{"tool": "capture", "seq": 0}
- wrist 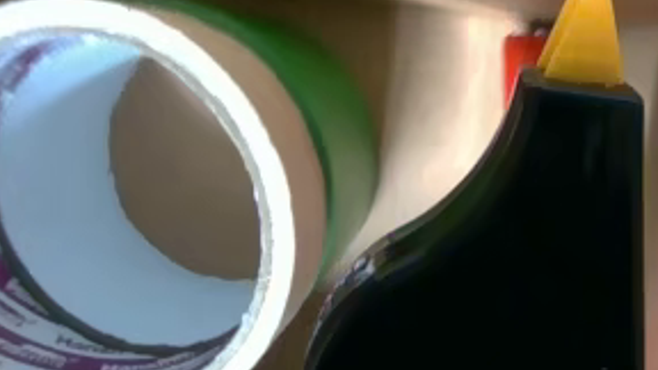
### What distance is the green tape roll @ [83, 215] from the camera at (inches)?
Around 9 inches.

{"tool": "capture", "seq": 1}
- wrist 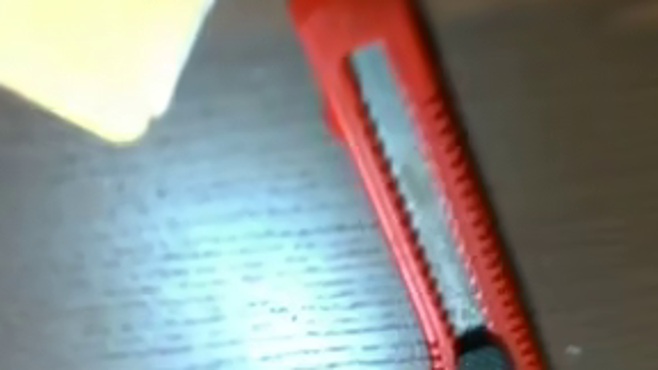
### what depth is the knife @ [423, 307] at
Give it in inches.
The depth is 7 inches.

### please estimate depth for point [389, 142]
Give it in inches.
About 7 inches from the camera.

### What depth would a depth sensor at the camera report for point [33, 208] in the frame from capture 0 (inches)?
8 inches, roughly.

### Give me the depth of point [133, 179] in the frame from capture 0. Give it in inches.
Roughly 9 inches from the viewpoint.

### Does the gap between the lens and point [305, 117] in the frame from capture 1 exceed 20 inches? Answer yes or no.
no

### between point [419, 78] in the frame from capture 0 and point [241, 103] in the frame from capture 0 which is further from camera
It's point [419, 78] in the frame from capture 0.

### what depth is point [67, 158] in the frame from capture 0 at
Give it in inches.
Estimated at 8 inches.

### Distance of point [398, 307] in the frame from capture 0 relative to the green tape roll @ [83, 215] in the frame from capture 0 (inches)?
Around 6 inches, point to point.

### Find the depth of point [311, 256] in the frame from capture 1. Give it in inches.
Around 7 inches.

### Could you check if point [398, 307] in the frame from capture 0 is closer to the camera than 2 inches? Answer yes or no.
no

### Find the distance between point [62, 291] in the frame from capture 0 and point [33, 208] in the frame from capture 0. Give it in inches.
Just about 1 inch.

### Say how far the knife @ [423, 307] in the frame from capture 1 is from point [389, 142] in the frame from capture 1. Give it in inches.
About 2 inches apart.

